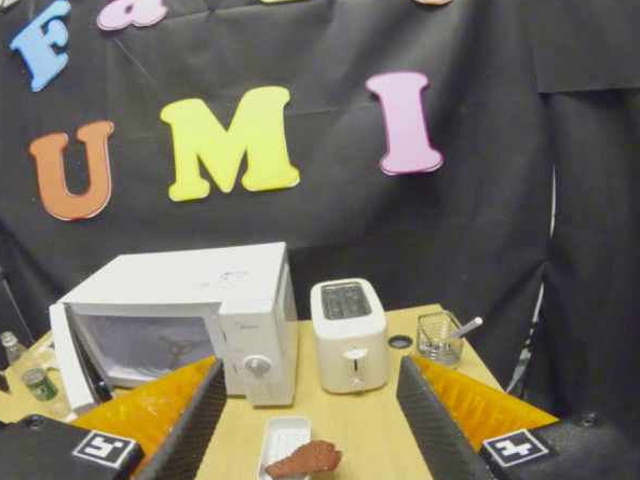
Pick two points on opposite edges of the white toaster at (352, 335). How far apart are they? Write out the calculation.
Real size ≈ 11.4 cm
Edges: (315, 340), (386, 332)
Size in the image = sqrt((386 - 315)^2 + (340 - 332)^2) = 71 px
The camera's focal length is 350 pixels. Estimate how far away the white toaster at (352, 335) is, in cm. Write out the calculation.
Distance = focal length * real size / size in the image = 350 * 11.4 / 71 = 56.2 cm
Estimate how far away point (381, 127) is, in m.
0.830
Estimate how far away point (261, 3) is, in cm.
76.9
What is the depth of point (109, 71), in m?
0.782
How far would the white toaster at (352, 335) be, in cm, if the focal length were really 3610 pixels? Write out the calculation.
Distance = focal length * real size / size in the image = 3610 * 11.4 / 71 = 579.6 cm
